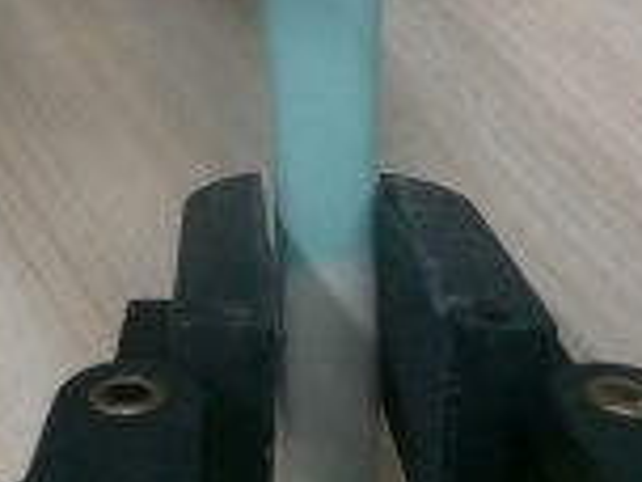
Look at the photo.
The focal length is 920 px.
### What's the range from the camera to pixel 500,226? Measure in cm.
~13.0 cm.

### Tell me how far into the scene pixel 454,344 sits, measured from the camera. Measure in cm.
~7.3 cm.

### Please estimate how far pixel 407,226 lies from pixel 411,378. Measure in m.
~0.014 m.

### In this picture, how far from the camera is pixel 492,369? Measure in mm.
~73 mm.

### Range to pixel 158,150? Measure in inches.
~5.4 in.

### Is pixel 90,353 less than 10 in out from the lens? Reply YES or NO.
YES.

